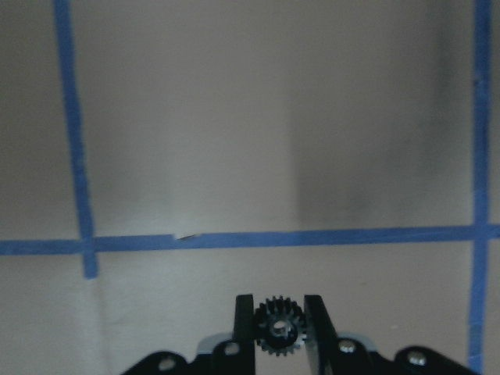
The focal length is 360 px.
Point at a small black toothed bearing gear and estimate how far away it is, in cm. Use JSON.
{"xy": [280, 318], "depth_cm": 13.6}
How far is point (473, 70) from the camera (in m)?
0.21
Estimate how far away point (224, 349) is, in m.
0.11
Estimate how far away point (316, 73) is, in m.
0.21
